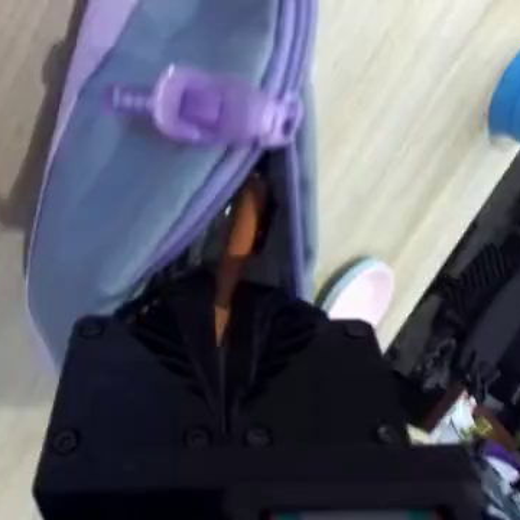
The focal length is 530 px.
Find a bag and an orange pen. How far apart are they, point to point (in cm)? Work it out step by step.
Bag: pixel (172, 188), depth ≈ 15.9 cm
Orange pen: pixel (241, 243), depth ≈ 19.0 cm
Offset in the image plane ≈ 2.7 cm
Depth offset = 19.0 − 15.9 = 3.1 cm
Straight-line distance = √(offset in the image plane² + depth offset²) = √(2.7² + 3.1²) = 4.1 cm
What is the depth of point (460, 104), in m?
0.383
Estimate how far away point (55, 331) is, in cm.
19.8
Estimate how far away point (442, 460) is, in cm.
10.6
